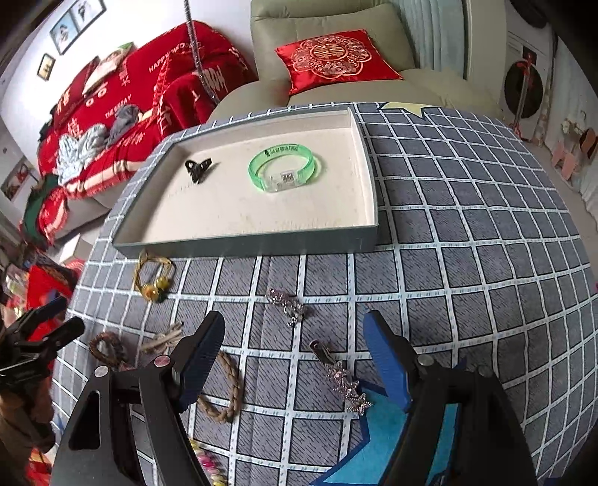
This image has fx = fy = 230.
Q1. Does the shallow tray at x=247, y=247 fall at a range of less than 460 millimetres from the camera?
A1. Yes

Q2. I'd like the distance from the camera to the black hair clip at x=198, y=168. I need it in millimeters.
A2. 272 millimetres

Q3. i need the depth for the tablecloth at x=467, y=224
I need it in millimeters.
A3. 170 millimetres

Q4. Depth estimate for the spot at pixel x=165, y=110, please. I need it in millimeters.
A4. 654 millimetres

